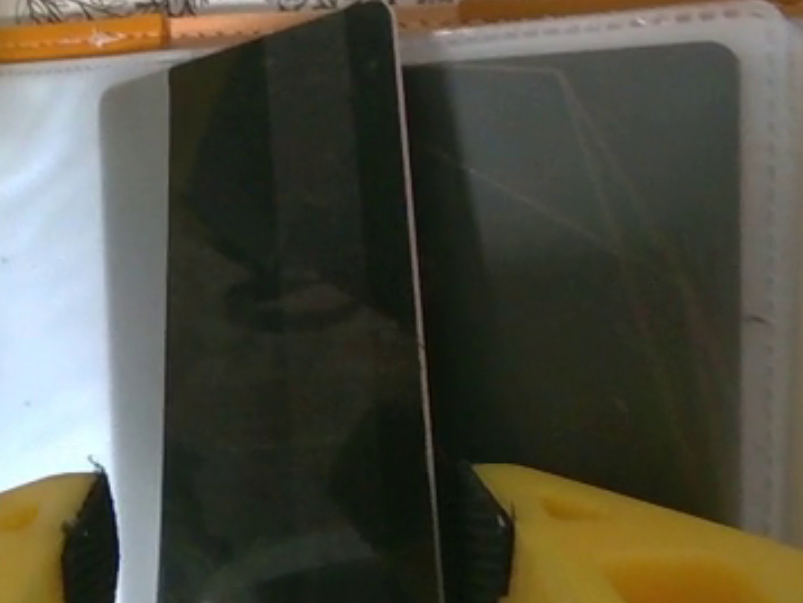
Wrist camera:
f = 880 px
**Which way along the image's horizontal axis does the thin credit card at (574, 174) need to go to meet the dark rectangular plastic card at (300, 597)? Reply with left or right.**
left

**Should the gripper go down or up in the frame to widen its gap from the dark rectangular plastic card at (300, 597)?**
up

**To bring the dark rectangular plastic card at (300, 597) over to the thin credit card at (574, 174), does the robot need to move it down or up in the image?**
up

